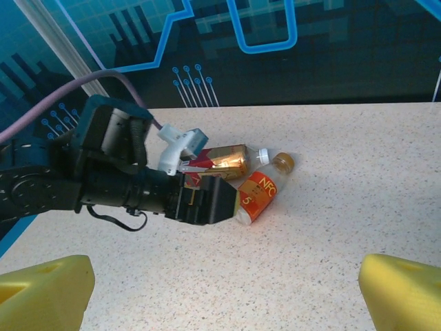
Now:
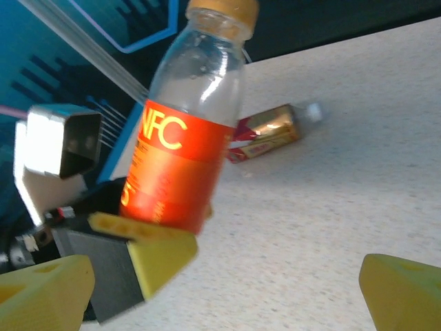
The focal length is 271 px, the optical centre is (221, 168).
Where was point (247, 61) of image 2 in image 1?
[215, 105]
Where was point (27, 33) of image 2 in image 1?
[16, 33]
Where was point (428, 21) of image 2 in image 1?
[353, 105]
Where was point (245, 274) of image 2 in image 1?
[182, 285]
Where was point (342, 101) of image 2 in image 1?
[286, 150]
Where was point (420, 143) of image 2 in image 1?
[337, 191]
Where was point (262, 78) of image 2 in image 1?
[226, 121]
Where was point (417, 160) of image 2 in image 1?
[333, 204]
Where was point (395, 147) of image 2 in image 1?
[319, 192]
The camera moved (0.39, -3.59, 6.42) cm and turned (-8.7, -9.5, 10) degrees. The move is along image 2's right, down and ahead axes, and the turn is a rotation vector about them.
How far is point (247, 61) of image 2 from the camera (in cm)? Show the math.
In image 1: (215, 105)
Lens distortion: small
Without the rotation = (215, 105) rotated by (8.7, 9.5, -10) degrees = (246, 57)
Parallax in y = 57 - 61 = -4 px, too small to triangulate
Estimated depth ≈ 67.2 cm
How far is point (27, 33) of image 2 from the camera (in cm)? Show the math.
In image 1: (16, 33)
Lens distortion: small
Without the rotation = (16, 33) rotated by (8.7, 9.5, -10) degrees = (45, 30)
Parallax in x = 45 - 27 = 18 px
Pixels from centre = 45 - 221 = -176 px
Depth = (focal length · move right - pixels from centre · move ahead) / parallax = (271 · 0.39 - (-176) · 6.42) / 18 = (105.69 - (-1129.92)) / 18 = 1235.61 / 18 = 68.6 cm
